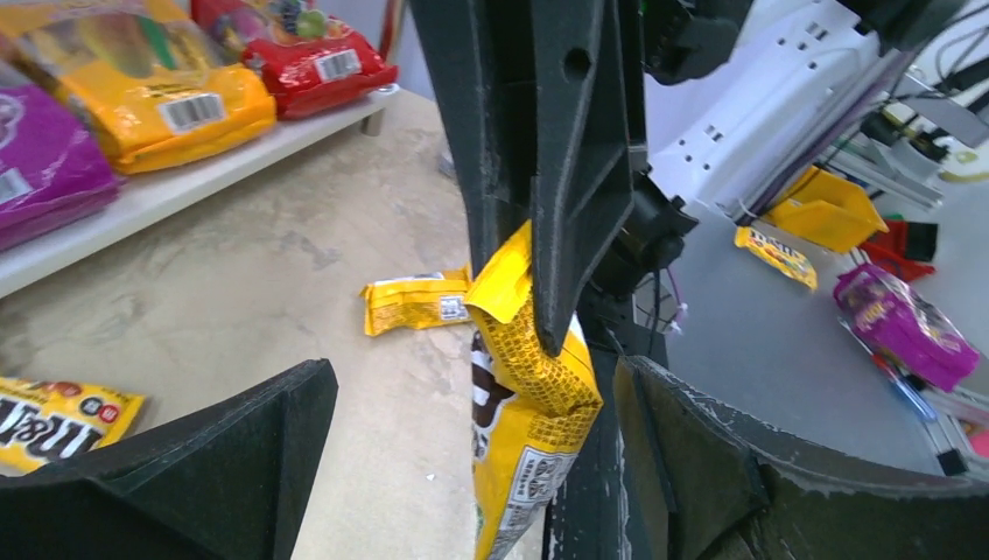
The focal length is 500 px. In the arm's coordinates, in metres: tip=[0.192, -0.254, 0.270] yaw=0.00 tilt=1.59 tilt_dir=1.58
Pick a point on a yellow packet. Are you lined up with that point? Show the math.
Yellow packet: at (537, 397)
Spot straight below the gripper: (475, 369)
Error right in the picture ≈ 0.017 m
Error up in the picture ≈ -0.009 m
Picture right, in the arm's axes = (cos(yaw), sin(yaw)) = (cos(0.00), sin(0.00)) = (1.000, 0.000)
Picture up, in the arm's axes = (-sin(yaw), cos(yaw)) = (0.000, 1.000)
Move = error right × picture right + error up × picture up = 0.017 × (1.000, 0.000) + (-0.009) × (0.000, 1.000) = (0.017, -0.009) m
Goal = tip + move = (0.192, -0.254) + (0.017, -0.009) = (0.209, -0.263) m
Distance to move = √(0.017² + (-0.009)²) = 0.019 m
Lined up (within 0.02 m)? 0.019 < 0.02, so yes
